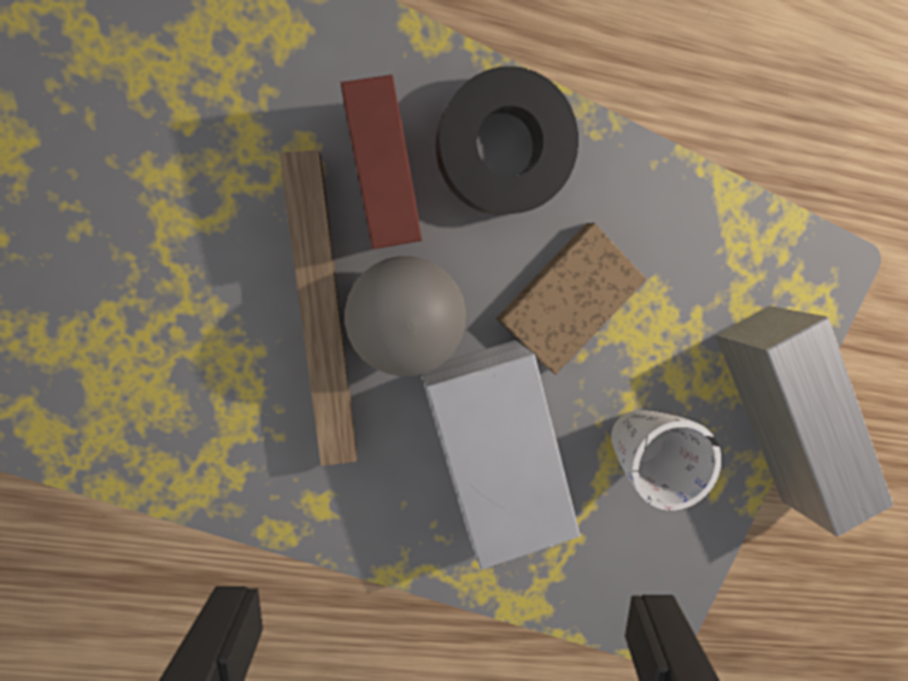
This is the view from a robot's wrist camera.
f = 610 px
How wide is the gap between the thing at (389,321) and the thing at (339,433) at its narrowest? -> About 5mm.
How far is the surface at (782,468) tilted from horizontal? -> About 90°.
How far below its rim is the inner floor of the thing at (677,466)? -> About 39mm.
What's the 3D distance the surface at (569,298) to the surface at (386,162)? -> About 117mm.
